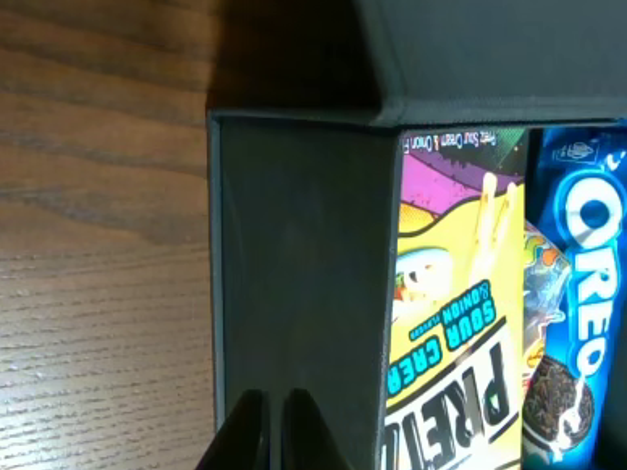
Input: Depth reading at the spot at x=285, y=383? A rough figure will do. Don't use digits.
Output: Fifteen centimetres
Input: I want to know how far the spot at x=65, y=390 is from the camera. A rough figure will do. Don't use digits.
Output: Fifteen centimetres
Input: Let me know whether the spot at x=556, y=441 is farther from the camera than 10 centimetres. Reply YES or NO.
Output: YES
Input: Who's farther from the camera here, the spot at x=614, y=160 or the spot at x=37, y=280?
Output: The spot at x=614, y=160
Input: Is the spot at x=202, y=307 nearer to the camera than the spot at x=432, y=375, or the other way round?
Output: The spot at x=432, y=375
